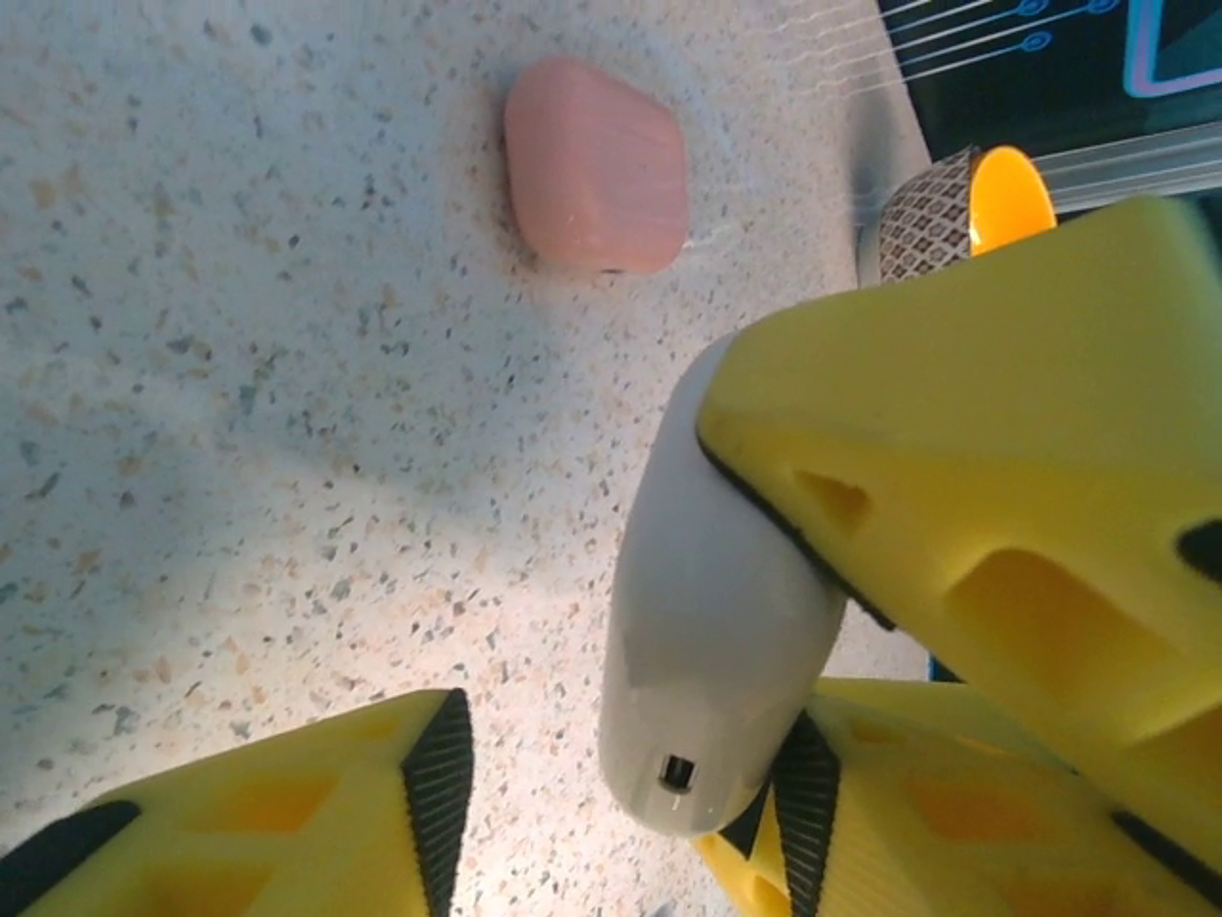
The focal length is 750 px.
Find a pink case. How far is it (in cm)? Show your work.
Position in the image: (592, 144)
Endpoints: (589, 65), (604, 270)
Size in the image = sqrt((604 - 589)^2 + (270 - 65)^2) = 206 px
Real size ≈ 4.4 cm
Depth = focal length * real size / size in the image = 750 * 4.4 / 206 = 16.0 cm
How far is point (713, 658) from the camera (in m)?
0.07
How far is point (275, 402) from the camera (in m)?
0.12
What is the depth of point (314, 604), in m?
0.12
